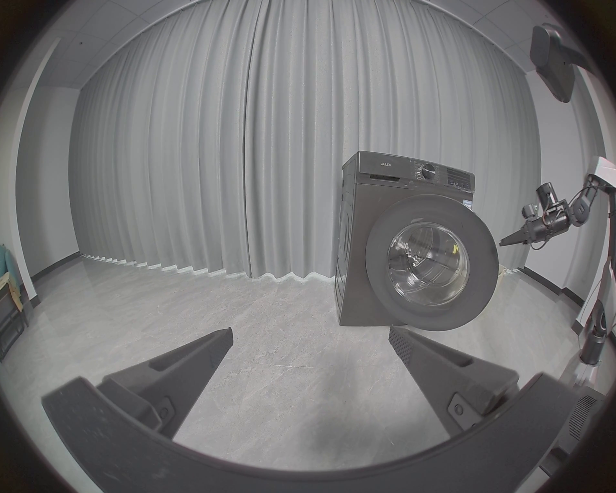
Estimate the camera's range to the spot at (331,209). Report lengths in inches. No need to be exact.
44 in
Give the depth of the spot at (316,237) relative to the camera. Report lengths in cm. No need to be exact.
123 cm
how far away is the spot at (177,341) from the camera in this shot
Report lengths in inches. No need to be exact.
26 in
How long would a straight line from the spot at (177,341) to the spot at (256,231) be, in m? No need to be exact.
0.86 m
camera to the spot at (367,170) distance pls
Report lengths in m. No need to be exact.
0.57 m
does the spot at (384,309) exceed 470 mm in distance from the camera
Yep
